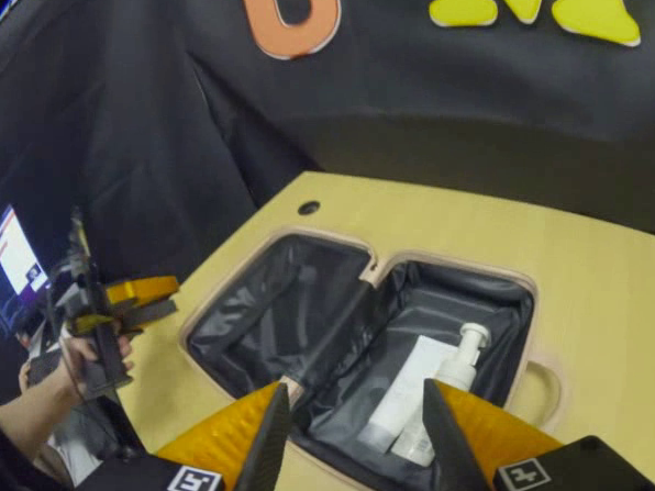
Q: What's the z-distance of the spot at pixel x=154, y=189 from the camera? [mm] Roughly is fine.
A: I'd estimate 868 mm.
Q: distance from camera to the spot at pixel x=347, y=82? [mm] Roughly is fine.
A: 621 mm.
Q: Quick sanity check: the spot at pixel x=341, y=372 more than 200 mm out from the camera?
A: Yes.
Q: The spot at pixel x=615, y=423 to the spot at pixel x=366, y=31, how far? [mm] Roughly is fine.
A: About 769 mm, straight-line.
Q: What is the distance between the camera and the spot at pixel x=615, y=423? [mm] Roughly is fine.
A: I'd say 270 mm.
